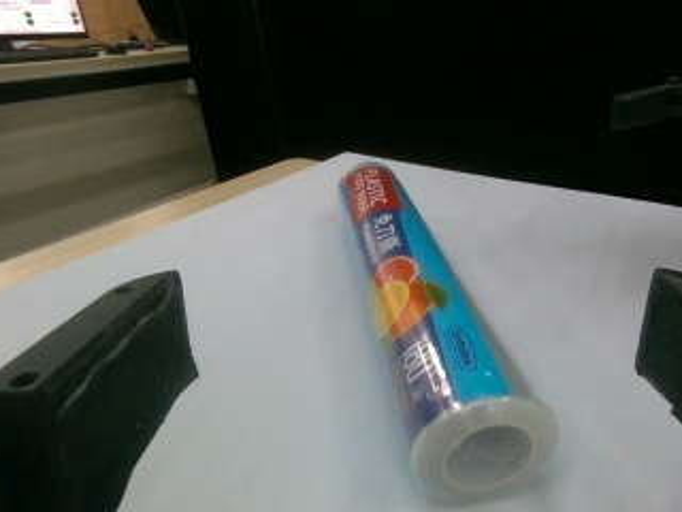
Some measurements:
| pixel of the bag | not in this picture |
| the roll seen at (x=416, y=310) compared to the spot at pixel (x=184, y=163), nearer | the roll seen at (x=416, y=310) |
